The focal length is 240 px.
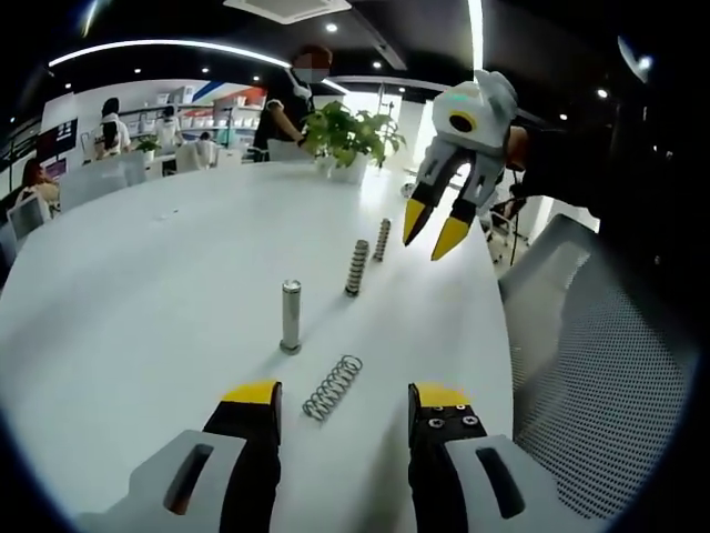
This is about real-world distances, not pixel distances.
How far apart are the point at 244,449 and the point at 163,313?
17.8 centimetres

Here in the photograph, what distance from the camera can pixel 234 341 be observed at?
16.1 cm

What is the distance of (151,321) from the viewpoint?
0.149 m

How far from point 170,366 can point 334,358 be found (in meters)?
0.126

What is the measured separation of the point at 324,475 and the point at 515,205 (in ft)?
10.056

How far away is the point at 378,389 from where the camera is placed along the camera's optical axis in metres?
0.150

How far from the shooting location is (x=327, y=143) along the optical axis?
2.581ft

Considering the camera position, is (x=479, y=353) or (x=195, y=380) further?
(x=479, y=353)

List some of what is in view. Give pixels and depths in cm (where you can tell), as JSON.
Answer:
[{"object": "table", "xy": [488, 334], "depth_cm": 21.8}, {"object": "mesh chair", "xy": [588, 355]}]

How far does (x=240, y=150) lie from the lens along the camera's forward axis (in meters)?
2.837

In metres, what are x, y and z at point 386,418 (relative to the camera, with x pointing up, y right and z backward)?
(-0.092, 0.023, -0.130)

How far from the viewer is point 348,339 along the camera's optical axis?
18.8 cm

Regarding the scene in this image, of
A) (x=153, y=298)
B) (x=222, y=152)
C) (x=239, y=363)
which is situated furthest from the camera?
(x=222, y=152)

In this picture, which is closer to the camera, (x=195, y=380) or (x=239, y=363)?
(x=195, y=380)

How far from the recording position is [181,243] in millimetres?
271

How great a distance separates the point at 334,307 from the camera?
0.723 ft

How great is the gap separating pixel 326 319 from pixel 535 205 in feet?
15.929

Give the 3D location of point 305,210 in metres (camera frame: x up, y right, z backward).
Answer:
(0.134, -0.095, -0.468)
